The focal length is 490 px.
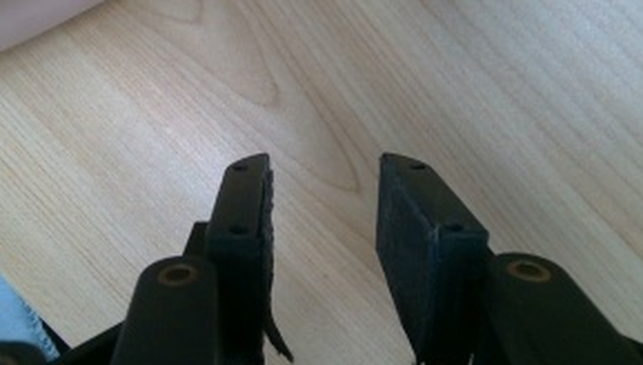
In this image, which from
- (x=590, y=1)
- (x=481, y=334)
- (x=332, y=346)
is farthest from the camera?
(x=332, y=346)

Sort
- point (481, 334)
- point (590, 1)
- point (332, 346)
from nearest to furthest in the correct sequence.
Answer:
point (481, 334) < point (590, 1) < point (332, 346)

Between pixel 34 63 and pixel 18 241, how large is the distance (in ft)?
0.21

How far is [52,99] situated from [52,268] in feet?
0.20

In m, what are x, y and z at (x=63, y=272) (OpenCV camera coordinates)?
(-0.093, 0.032, 0.168)

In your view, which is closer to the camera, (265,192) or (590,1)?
(265,192)

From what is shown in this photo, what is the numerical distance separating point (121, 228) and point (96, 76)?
5.2cm

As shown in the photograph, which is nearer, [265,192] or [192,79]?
[265,192]

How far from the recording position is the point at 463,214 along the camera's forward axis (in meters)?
0.08

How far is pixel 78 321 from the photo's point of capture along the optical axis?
172 millimetres

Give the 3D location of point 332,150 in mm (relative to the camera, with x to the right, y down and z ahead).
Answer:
(3, -11, 159)

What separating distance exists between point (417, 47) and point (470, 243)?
0.305 ft

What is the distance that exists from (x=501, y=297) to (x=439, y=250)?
1.1 centimetres

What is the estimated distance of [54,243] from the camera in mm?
166

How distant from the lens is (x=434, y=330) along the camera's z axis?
7.9cm

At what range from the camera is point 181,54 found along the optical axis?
15.2cm

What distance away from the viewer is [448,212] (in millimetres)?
79

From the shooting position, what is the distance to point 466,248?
74 millimetres

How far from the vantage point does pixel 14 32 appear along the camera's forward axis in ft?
0.44

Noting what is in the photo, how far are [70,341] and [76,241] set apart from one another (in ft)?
0.13

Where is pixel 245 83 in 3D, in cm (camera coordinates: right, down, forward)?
(-2.5, -3.2, 15.4)

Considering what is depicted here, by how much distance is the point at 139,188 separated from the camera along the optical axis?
0.529ft

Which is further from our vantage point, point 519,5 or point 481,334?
point 519,5
